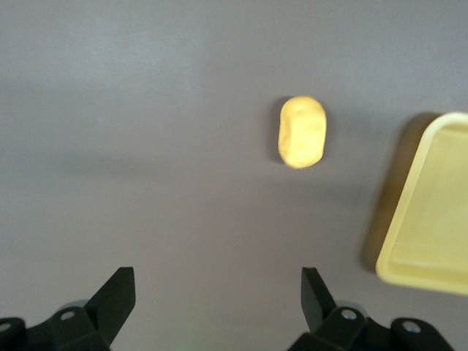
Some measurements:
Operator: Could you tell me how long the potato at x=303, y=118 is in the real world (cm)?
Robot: About 9.5 cm, I think.
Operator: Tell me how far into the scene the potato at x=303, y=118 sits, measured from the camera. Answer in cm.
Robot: Roughly 36.4 cm from the viewpoint.
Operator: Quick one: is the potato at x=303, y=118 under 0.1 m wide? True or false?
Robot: true
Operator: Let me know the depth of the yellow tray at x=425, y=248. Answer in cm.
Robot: Somewhere near 44.8 cm.
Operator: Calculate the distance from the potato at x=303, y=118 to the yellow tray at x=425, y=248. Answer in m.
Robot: They're about 0.298 m apart.
